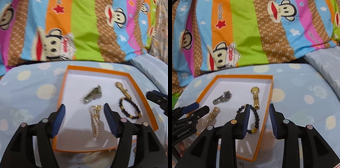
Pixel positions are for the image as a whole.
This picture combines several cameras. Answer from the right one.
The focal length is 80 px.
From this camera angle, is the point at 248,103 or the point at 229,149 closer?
the point at 229,149

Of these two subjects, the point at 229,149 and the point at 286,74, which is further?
the point at 286,74

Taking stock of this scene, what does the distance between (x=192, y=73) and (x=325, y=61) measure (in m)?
0.791

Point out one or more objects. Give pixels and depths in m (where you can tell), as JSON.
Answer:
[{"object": "pale blue pillow", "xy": [336, 72]}, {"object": "dark bead bracelet", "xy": [255, 116]}, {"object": "silver watch", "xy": [223, 97], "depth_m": 0.205}, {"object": "gold watch", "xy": [255, 97], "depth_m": 0.199}]

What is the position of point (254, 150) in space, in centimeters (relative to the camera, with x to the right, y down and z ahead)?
(-0.4, 12.0, 10.8)

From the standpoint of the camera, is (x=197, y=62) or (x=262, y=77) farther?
(x=197, y=62)

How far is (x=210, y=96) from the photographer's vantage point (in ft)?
0.780

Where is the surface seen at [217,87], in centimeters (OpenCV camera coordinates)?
(-13.9, 1.1, 26.6)

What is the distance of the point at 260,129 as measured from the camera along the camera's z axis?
5.48 inches

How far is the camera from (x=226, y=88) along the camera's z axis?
0.822 ft

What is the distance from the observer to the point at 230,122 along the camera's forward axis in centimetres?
7.3

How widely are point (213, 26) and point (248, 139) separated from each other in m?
0.557

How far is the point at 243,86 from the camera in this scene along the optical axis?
9.62 inches

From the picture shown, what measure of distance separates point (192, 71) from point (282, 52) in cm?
60.9

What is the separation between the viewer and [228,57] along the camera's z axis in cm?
40.1

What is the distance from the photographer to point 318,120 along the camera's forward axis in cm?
12.0

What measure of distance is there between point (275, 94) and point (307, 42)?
1.175ft

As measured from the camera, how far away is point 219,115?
0.585 ft
